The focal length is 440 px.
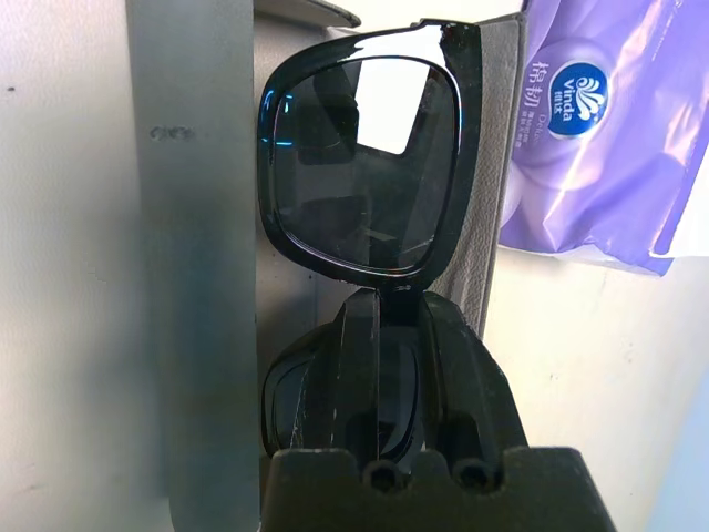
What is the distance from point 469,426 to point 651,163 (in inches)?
5.79

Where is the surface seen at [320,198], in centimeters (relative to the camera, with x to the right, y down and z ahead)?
(-0.8, -1.6, 11.0)

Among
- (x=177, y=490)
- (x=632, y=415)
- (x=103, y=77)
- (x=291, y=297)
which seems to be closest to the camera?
(x=103, y=77)

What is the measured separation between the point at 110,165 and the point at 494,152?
9.6 centimetres

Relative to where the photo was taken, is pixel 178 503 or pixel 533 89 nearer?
pixel 178 503

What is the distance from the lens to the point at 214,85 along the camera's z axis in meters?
0.089

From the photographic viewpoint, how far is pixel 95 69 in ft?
0.308

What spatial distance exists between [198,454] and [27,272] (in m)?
0.061

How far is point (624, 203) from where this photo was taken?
16.6cm

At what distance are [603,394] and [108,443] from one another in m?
0.442

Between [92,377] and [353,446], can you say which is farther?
[92,377]

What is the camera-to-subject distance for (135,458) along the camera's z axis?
12.4 centimetres

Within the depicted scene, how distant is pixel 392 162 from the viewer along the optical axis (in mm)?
108

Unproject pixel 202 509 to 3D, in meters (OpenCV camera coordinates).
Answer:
(-0.041, 0.067, 0.117)

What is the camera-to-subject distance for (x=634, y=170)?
0.165m

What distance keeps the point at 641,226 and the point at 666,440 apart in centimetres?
82.0

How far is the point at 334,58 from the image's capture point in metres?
0.098

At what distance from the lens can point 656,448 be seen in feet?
2.379

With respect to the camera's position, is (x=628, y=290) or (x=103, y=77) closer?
(x=103, y=77)

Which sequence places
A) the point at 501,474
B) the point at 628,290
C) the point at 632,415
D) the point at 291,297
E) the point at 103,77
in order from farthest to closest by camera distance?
the point at 632,415, the point at 628,290, the point at 291,297, the point at 103,77, the point at 501,474

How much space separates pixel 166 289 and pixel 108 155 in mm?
34

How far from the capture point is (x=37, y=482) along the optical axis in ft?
0.354

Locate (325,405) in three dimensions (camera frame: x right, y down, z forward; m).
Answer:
(-0.005, 0.026, 0.081)
